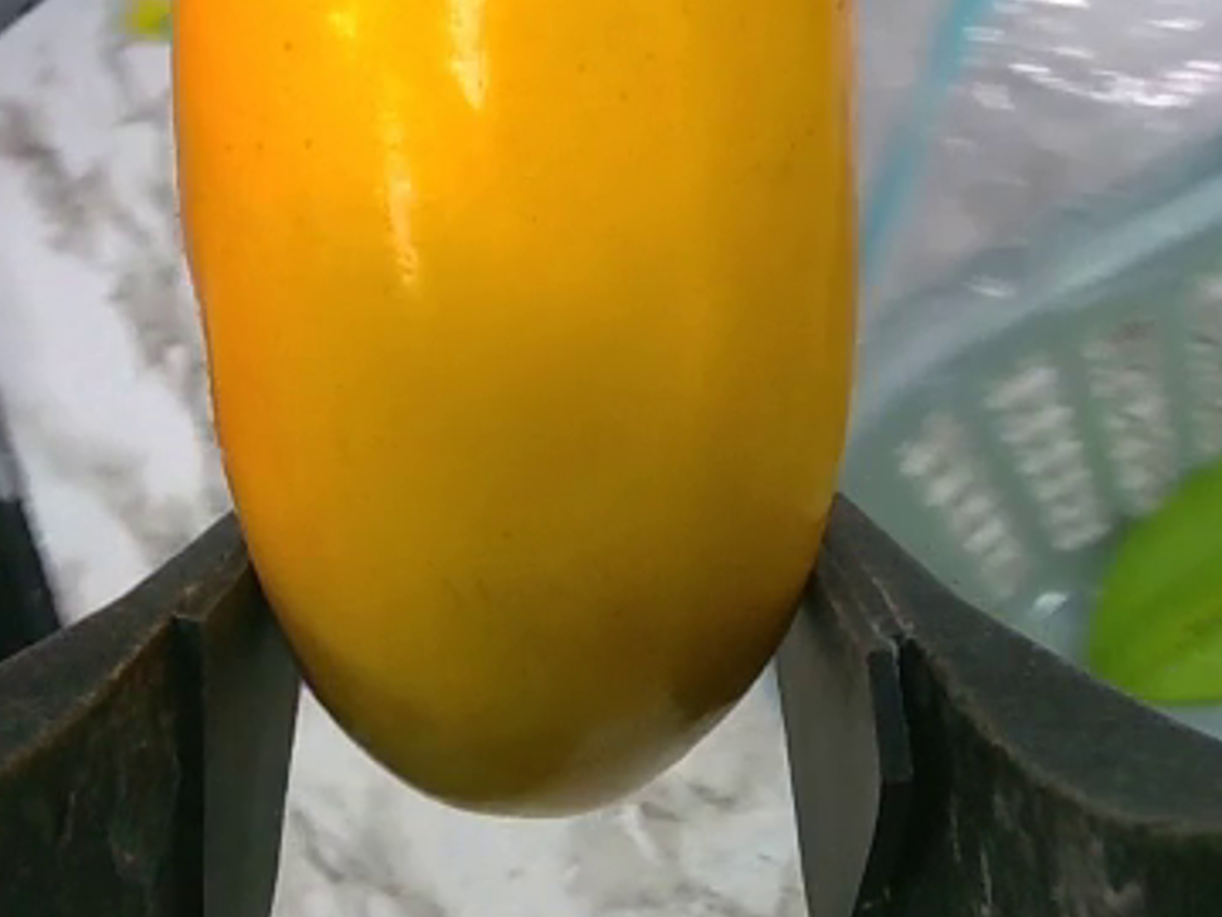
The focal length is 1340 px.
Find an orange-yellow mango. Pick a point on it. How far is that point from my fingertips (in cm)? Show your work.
Where the fingertips would meet: at (545, 510), depth ~ 14.9 cm
Orange-yellow mango: at (517, 140), depth ~ 8.9 cm
Ahead = object depth - fingertip depth = 8.9 - 14.9 = -6.0 cm
Right of the fingertips ~ 0.1 cm
Down from the fingertips ~ -3.2 cm
Distance = sqrt(ahead**2 + right**2 + down**2) = sqrt((-6.0)**2 + 0.1**2 + (-3.2)**2) = 6.8 cm
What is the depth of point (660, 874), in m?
0.415
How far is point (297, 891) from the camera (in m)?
0.459
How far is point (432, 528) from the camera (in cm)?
10.1
